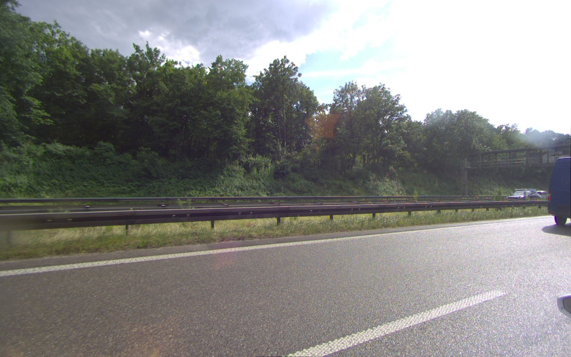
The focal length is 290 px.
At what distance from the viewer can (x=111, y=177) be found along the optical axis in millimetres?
28578

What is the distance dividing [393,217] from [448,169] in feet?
205

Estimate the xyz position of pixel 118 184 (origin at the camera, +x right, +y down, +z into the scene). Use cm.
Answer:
(-1602, 37, 2774)

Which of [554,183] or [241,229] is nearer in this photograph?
[241,229]

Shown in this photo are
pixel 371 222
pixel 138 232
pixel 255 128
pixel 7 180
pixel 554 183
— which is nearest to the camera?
pixel 138 232

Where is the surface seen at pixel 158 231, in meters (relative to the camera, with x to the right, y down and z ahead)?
(-2.93, 1.12, 6.65)

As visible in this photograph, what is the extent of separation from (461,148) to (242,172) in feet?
143

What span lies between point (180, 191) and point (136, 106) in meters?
16.2

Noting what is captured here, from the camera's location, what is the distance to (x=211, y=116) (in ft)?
106

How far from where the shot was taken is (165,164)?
32429mm

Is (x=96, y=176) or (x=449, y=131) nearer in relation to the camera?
(x=96, y=176)

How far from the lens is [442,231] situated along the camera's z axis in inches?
357

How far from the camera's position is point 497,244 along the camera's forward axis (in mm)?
7234

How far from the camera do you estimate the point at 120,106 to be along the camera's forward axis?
3602 centimetres

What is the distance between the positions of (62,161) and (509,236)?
110 ft

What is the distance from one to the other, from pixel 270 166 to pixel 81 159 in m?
20.6

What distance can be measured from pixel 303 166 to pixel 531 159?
124ft

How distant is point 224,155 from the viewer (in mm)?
36868

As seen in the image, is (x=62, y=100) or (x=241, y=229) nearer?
(x=241, y=229)

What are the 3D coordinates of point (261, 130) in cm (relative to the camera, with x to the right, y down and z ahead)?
(-463, -860, 5190)

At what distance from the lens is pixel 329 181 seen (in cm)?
4122

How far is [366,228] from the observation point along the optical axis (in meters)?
9.28

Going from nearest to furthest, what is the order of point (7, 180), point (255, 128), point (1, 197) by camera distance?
point (1, 197) < point (7, 180) < point (255, 128)
